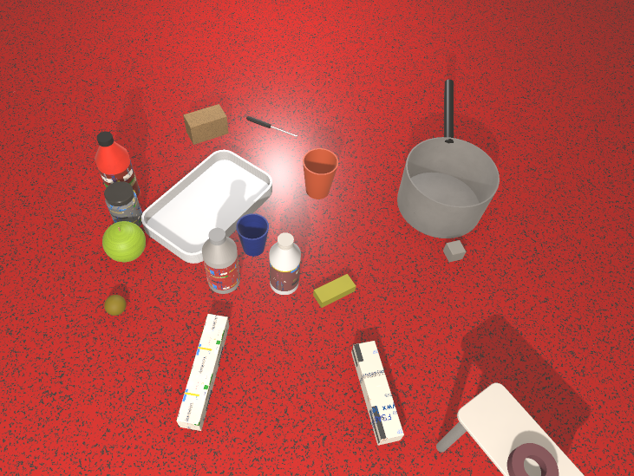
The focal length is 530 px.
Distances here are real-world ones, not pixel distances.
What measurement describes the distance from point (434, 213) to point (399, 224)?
10.2 cm

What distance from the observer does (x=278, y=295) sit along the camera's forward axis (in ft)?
3.54

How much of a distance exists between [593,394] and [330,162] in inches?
27.48

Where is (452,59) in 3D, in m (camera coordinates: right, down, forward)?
(0.391, -0.517, 1.554)

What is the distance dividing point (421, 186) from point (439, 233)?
0.14 metres

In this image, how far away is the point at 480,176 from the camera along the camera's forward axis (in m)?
1.22

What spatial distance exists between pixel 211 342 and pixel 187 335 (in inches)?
2.83

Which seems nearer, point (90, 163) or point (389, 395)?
point (389, 395)

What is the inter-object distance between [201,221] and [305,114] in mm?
421

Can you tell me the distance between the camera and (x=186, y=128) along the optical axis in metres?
1.30

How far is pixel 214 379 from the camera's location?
3.167 feet

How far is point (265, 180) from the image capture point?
1.24m

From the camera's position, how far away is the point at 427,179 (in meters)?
1.28

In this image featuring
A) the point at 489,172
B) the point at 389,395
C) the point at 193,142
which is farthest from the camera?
the point at 193,142

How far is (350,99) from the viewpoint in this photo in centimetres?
142.8

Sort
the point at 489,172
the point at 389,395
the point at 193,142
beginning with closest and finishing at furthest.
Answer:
1. the point at 389,395
2. the point at 489,172
3. the point at 193,142

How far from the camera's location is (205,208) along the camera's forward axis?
1187 millimetres

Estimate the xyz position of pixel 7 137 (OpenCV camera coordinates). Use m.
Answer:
(-0.746, -0.242, 1.273)

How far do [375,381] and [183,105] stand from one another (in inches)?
33.87

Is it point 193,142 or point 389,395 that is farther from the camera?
point 193,142

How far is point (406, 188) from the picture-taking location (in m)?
1.15

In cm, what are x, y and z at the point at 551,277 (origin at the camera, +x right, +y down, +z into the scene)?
(49.9, 8.3, 114.7)
